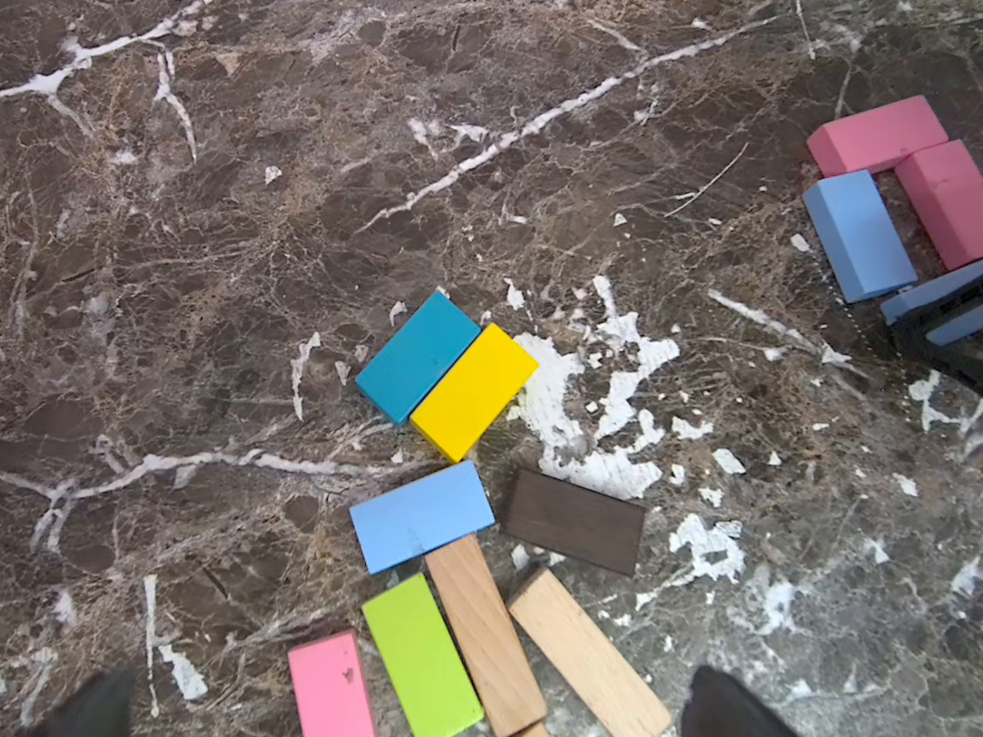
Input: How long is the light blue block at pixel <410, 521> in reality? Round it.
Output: 2 inches.
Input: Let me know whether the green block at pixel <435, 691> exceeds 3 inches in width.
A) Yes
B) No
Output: B
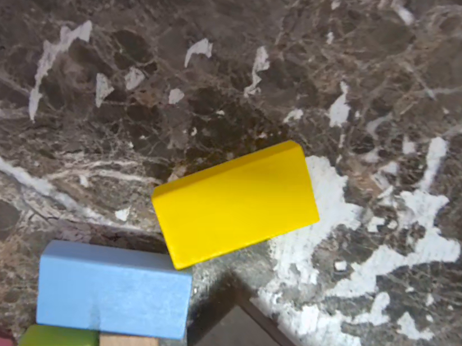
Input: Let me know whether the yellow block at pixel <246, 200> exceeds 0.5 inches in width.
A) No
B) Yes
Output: B
